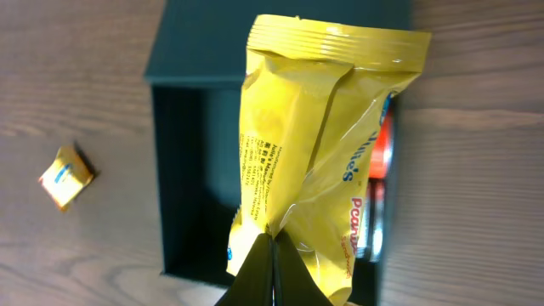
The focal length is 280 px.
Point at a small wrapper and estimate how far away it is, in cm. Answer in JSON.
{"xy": [65, 177], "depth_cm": 35.5}
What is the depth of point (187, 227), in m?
0.292
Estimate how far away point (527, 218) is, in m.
0.232
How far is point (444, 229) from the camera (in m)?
0.255
